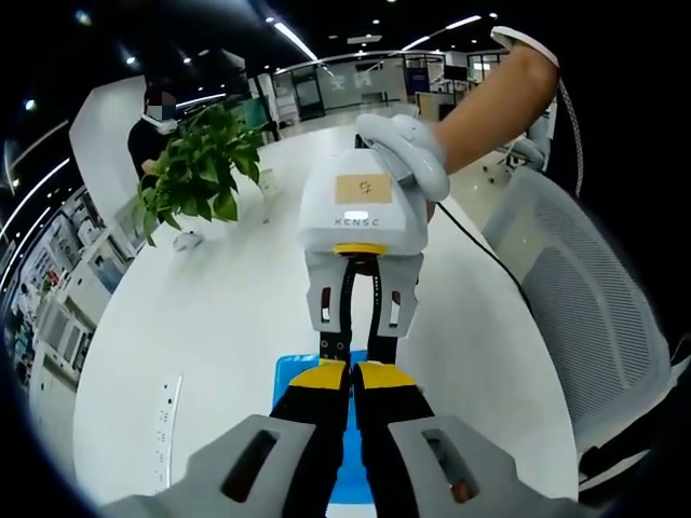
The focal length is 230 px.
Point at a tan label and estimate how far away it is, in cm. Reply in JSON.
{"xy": [353, 188], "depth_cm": 10.0}
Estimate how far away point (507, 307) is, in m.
0.280
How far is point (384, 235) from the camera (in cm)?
9.9
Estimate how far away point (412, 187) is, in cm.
11.3
